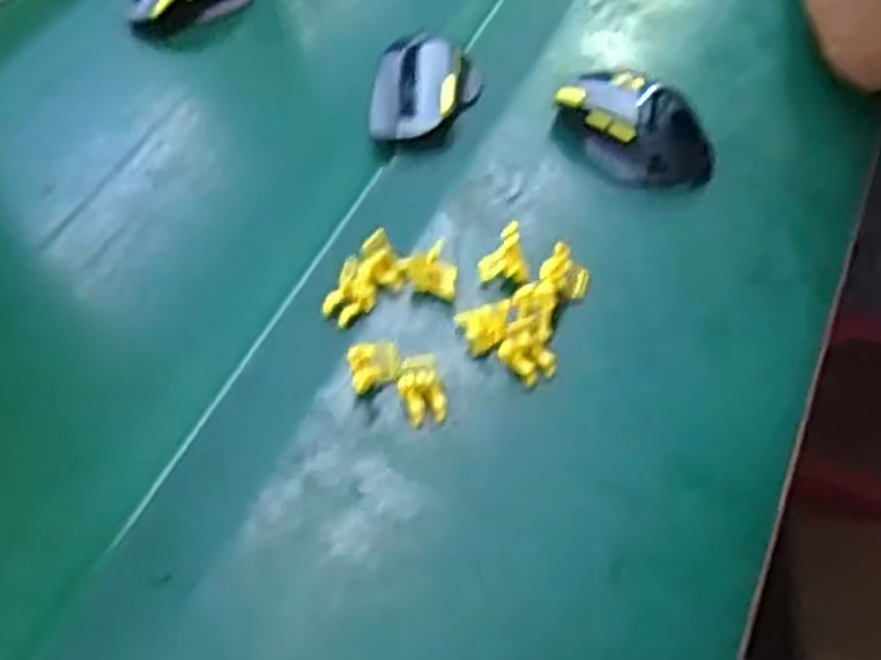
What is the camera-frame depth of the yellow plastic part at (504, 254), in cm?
57.5
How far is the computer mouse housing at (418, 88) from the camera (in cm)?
66.1
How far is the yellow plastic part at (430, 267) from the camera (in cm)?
56.9
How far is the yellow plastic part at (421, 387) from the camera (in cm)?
52.2
